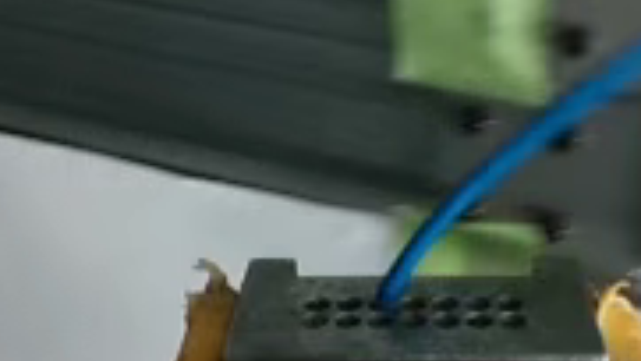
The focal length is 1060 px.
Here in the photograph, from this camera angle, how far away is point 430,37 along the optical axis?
338 millimetres

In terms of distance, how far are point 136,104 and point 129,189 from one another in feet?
0.106

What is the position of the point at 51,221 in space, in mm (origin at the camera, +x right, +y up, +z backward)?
(-106, -16, -431)

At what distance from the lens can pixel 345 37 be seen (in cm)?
36.3

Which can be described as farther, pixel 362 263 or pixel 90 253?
pixel 90 253

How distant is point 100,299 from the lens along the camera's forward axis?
42.8 centimetres

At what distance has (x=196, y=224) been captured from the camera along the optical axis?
39.8 centimetres

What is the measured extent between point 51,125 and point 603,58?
0.220 meters

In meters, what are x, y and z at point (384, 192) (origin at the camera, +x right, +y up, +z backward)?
(0.022, -0.004, -0.364)

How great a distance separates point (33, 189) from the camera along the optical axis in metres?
0.433

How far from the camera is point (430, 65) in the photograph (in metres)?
0.342

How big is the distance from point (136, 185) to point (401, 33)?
126mm

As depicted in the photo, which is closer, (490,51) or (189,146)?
(490,51)

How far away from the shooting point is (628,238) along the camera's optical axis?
32.2 cm

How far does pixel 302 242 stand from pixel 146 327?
0.267 ft

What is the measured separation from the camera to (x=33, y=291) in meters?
0.444

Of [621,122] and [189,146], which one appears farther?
[189,146]
